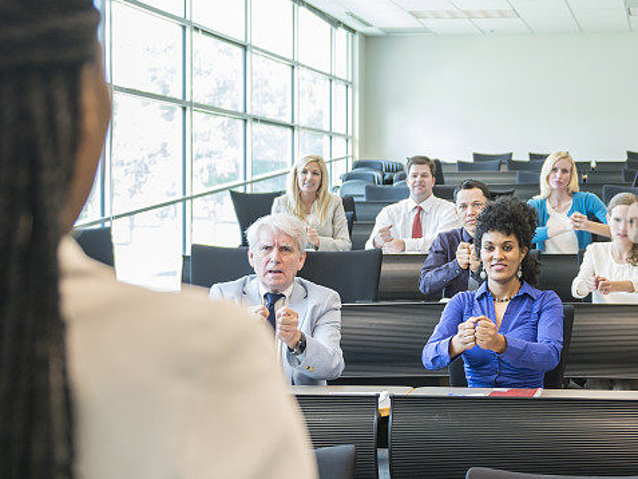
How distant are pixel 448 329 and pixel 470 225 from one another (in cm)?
168

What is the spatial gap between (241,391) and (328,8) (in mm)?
13688

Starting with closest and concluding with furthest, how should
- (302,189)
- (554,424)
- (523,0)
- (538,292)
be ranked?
(554,424)
(538,292)
(302,189)
(523,0)

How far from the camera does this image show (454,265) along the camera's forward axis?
16.4ft

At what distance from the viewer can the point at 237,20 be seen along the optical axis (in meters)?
11.2

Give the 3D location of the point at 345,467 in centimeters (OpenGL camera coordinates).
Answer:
(6, -50, -226)

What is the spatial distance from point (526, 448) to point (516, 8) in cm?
1165

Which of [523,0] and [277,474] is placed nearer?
[277,474]

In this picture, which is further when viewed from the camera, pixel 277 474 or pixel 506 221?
pixel 506 221

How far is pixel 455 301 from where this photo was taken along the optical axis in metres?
3.88

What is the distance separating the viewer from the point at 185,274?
17.7ft

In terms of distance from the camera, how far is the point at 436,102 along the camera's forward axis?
16.5 m

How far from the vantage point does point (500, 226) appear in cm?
389

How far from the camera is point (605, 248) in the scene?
5.00 metres

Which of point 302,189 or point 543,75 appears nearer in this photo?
point 302,189

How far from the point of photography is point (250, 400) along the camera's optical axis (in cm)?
55

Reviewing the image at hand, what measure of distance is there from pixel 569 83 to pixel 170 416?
16210 mm

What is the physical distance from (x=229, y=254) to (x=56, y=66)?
4474 mm

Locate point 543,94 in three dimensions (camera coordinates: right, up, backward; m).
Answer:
(3.55, 2.30, -16.12)

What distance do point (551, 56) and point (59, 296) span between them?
638 inches

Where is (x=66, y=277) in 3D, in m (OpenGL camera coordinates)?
(-0.14, -0.02, -0.57)

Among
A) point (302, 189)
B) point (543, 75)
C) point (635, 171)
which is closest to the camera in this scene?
point (302, 189)

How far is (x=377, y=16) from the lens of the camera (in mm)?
14467
